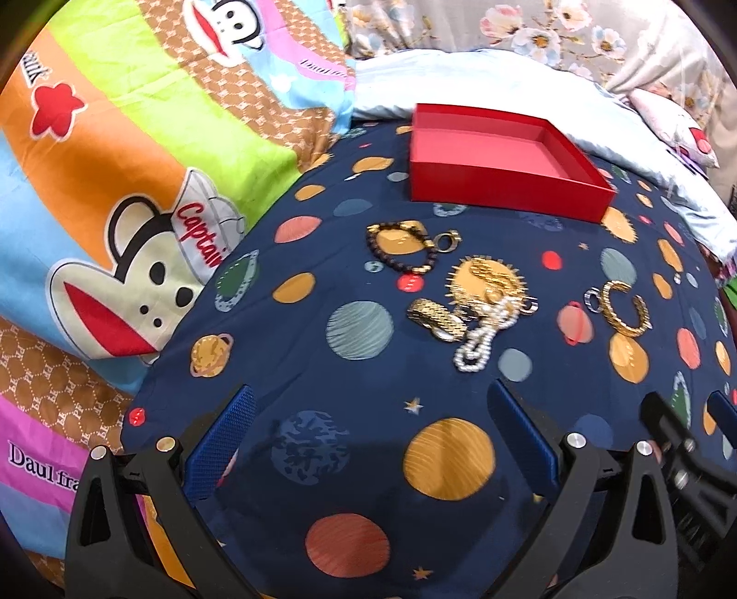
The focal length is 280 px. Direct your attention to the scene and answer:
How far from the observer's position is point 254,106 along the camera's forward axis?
316 millimetres

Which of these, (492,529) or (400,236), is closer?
(492,529)

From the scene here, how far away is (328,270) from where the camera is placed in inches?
9.39

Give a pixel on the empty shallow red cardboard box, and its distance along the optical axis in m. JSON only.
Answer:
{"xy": [502, 184], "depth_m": 0.246}

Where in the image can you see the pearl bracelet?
[479,341]

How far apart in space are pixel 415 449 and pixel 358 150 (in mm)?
392

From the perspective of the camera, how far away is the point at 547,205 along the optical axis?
0.25 metres

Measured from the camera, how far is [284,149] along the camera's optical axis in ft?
1.08

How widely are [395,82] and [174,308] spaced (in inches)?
24.66

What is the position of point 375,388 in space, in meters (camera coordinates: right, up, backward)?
(0.004, -0.058, -0.178)

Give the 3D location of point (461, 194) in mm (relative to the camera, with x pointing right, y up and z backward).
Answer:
(95, 108, -268)

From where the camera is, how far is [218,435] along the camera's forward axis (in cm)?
7.7

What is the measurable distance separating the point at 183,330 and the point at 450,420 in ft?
0.76

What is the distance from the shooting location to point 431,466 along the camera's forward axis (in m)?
0.14

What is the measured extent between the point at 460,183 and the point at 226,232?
248 mm

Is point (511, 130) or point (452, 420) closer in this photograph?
point (452, 420)

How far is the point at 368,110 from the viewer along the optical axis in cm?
43.2

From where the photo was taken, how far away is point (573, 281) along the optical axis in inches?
8.19

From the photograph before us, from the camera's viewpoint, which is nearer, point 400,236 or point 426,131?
point 400,236
